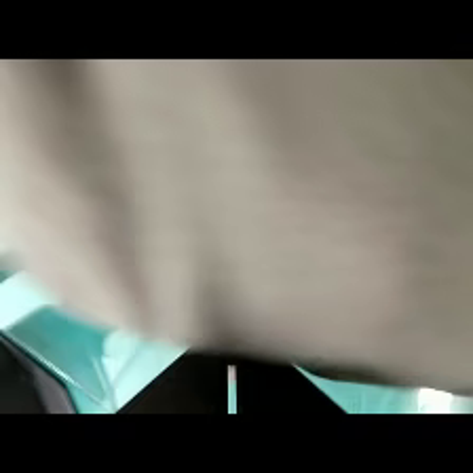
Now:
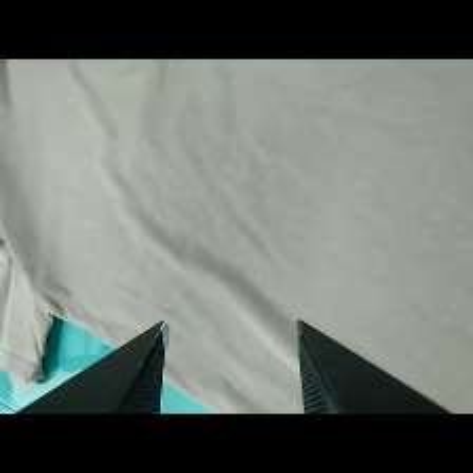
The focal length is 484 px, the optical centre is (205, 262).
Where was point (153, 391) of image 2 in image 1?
on the gripper
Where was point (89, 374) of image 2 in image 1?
on the gripper
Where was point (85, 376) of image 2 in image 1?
on the gripper
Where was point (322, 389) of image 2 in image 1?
on the gripper
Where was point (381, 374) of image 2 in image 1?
on the gripper
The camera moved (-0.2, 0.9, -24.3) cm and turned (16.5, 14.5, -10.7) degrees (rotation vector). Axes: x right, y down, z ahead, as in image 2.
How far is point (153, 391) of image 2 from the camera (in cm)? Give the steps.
In image 1: it moves with the camera, so can't triangulate
Depth by eye ≈ 14.8 cm
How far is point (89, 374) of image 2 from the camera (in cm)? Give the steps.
In image 1: it moves with the camera, so can't triangulate
Depth by eye ≈ 12.4 cm
